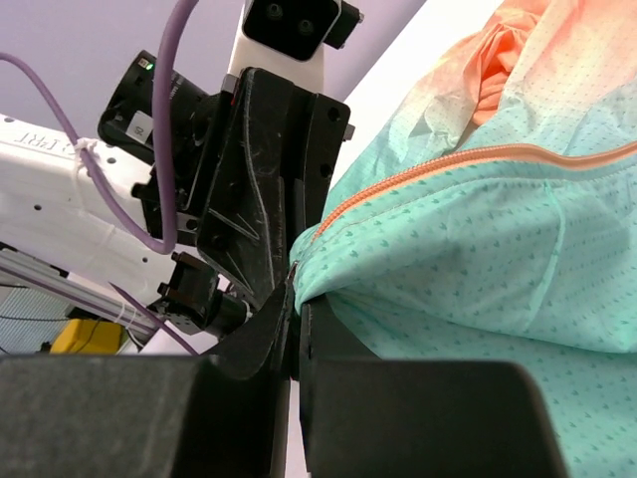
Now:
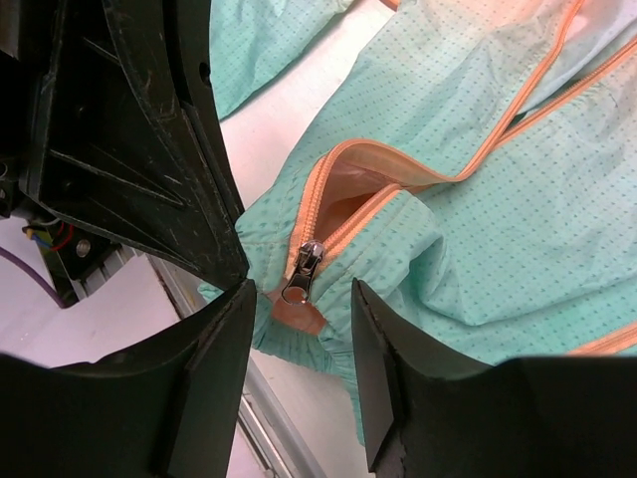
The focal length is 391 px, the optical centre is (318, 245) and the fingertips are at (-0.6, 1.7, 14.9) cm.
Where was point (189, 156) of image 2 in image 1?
[269, 202]
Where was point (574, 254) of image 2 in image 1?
out of view
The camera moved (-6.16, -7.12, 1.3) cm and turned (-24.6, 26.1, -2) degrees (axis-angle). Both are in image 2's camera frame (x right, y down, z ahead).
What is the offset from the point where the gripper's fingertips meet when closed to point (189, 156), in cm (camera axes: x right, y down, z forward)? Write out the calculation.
In image 1: (269, 202)
Lens distortion: small
Without the rotation = (269, 202) rotated by (24.6, -26.1, 2) degrees = (34, -30)
Disparity in y = -30 - 156 = -186 px
Pixels from centre = -30 - 245 = -275 px
Depth = (focal length * move down - pixels from centre * move ahead) / disparity = (391 * (-7.12) - (-275) * 1.3) / (-186) = (-2783.92 - (-357.5)) / (-186) = -2426.42 / (-186) = 13.0 cm
Right of the camera = (x - centre x) * depth / focal length = (189 - 318) * 13.0 / 391 = -4.3 cm
Down from the camera = (y - centre y) * depth / focal length = (156 - 245) * 13.0 / 391 = -3.0 cm
From the fingertips = (right, down, depth) - fingertips = (-4.3, -3.0, 13.0) - (-0.6, 1.7, 14.9) = (-3.7, -4.7, -1.9) cm
If I closed now, would that point be between the fingertips? no
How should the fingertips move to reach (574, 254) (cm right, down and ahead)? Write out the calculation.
In image 1: out of view, so can't triangulate
Depth by eye ≈ 25.4 cm
Right of the camera ≈ 16.8 cm
Down from the camera ≈ 0.6 cm
From the fingertips = (right, down, depth) - fingertips = (16.8, 0.6, 25.4) - (-0.6, 1.7, 14.9) = (17.4, -1.1, 10.5) cm
If I closed now, would that point be between the fingertips? no
